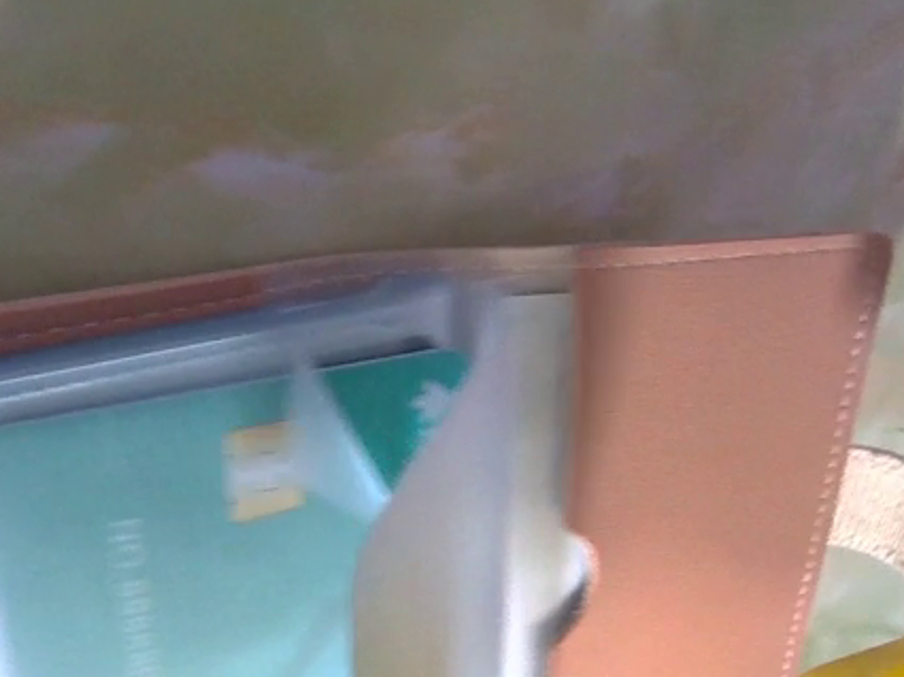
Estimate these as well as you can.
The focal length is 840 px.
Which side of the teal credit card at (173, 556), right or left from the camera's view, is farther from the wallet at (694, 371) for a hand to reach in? Left
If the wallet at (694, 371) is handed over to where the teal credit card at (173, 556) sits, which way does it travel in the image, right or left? Left
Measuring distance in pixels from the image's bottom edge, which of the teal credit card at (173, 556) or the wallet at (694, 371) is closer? The teal credit card
